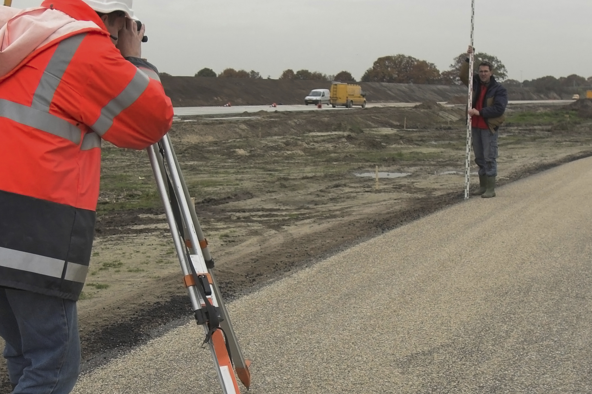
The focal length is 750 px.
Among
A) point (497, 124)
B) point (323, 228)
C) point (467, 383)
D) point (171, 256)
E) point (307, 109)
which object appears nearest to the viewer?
point (467, 383)

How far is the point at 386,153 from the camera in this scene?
943 inches

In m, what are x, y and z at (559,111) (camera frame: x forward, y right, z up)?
(63.30, 21.40, 6.89)

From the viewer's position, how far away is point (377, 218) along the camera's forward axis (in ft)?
34.6

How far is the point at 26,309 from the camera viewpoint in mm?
2700

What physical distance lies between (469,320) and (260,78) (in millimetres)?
70884

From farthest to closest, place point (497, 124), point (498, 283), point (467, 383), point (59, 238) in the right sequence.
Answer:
point (497, 124), point (498, 283), point (467, 383), point (59, 238)

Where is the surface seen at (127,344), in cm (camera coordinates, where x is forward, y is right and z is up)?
(510, -117, -102)

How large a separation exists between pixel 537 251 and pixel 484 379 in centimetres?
379

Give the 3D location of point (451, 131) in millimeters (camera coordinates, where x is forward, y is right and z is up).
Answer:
(38016, 7638, 3166)

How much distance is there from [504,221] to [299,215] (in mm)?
3263

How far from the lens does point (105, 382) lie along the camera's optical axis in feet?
14.2

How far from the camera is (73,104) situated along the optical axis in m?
2.61

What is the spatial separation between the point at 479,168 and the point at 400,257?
16.9ft

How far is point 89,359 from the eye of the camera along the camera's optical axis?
4750 mm

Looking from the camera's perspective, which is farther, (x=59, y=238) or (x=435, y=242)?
(x=435, y=242)

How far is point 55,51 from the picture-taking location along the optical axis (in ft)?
8.52

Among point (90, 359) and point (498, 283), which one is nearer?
point (90, 359)

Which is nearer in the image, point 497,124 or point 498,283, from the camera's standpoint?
point 498,283

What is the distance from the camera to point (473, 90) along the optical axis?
12644mm

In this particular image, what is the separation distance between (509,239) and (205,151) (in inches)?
631

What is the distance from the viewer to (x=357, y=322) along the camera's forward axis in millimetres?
5523

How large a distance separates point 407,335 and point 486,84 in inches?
321
